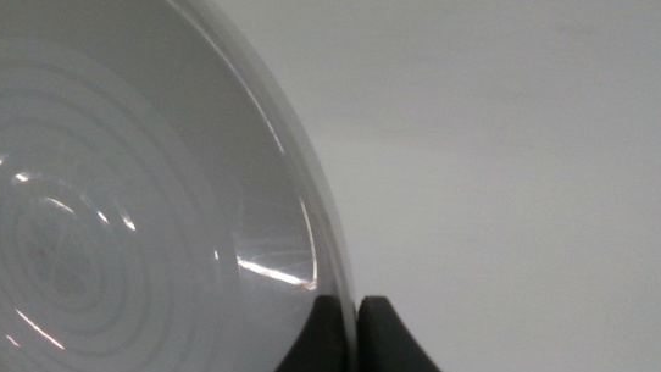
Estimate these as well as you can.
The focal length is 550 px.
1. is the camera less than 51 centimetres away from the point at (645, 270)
Yes
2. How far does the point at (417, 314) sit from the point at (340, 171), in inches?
3.1 inches
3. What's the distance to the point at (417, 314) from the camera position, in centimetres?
26.6 centimetres
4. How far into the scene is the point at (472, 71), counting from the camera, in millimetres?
254 millimetres
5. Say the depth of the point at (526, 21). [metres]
0.248 metres
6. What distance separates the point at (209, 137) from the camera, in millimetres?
171 millimetres
